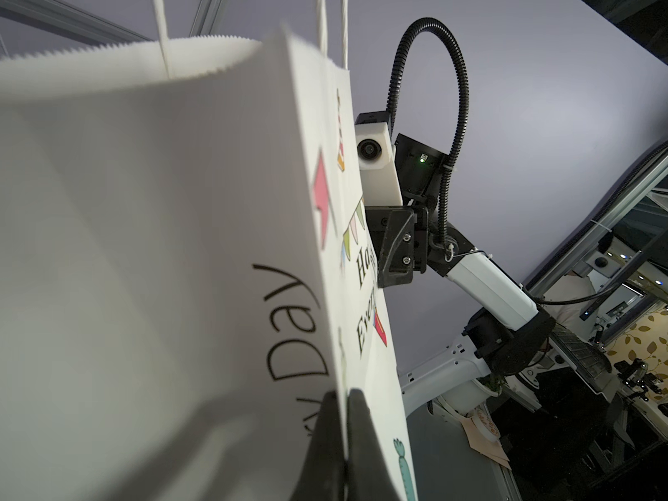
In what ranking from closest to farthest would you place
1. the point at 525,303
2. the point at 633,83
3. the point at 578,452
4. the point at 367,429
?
the point at 367,429 < the point at 525,303 < the point at 633,83 < the point at 578,452

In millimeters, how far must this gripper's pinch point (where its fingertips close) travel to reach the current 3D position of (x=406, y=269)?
166

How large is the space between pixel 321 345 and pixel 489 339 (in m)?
0.469

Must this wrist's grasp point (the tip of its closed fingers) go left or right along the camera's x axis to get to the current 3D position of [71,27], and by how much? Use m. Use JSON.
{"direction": "left", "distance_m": 0.420}

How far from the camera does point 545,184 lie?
66.0 centimetres

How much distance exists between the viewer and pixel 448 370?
482 millimetres

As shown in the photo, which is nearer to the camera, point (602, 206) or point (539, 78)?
point (539, 78)

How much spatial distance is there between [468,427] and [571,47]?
94.8 cm

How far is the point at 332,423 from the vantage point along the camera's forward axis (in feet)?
0.253

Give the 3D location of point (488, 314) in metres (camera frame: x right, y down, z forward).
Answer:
(0.263, 0.101, 0.479)

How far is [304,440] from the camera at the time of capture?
3.96 inches

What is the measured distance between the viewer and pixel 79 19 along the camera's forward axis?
447 millimetres

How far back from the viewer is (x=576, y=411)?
1.581 meters

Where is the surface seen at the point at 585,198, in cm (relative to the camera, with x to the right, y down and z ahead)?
(59.2, -11.4, 65.5)

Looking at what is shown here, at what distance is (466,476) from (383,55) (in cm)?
97.9

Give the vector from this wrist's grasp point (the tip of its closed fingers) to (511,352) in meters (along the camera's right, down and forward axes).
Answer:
(0.279, 0.101, 0.346)

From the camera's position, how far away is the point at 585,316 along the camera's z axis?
0.545 metres

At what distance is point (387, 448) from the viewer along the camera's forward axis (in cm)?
13.4

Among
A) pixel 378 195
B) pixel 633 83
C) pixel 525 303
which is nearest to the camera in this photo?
pixel 378 195

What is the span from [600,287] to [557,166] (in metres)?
0.292

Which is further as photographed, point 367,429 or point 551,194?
point 551,194

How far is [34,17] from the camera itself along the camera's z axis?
1.325 feet

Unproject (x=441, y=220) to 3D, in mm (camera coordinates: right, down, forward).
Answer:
(121, -32, 317)

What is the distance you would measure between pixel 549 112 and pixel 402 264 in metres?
0.638

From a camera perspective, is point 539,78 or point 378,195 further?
point 539,78

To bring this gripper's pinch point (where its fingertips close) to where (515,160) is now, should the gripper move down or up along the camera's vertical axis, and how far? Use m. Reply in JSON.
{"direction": "up", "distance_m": 0.248}

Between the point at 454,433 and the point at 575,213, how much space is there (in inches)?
25.02
